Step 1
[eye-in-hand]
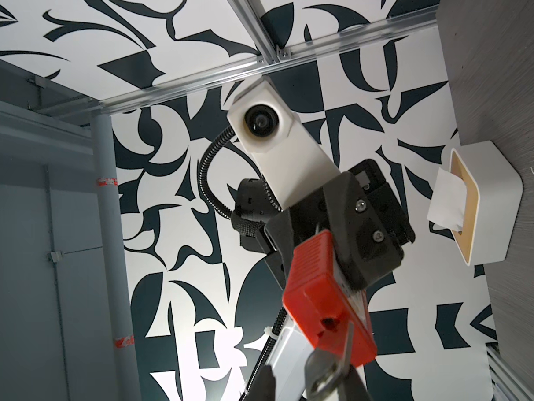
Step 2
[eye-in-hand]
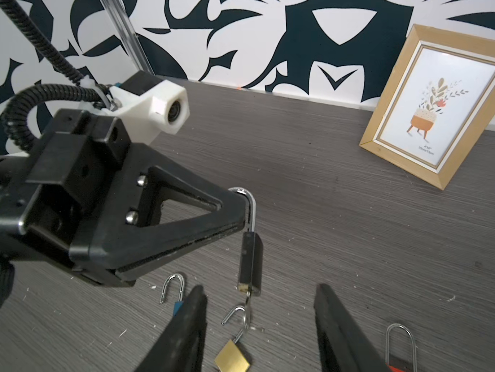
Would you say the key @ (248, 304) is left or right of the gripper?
Left.

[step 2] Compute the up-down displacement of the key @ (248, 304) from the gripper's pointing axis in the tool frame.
0.210 m down.

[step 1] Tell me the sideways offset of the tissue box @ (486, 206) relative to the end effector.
0.273 m to the right.

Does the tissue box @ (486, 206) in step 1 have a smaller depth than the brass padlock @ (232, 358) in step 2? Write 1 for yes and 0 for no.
0

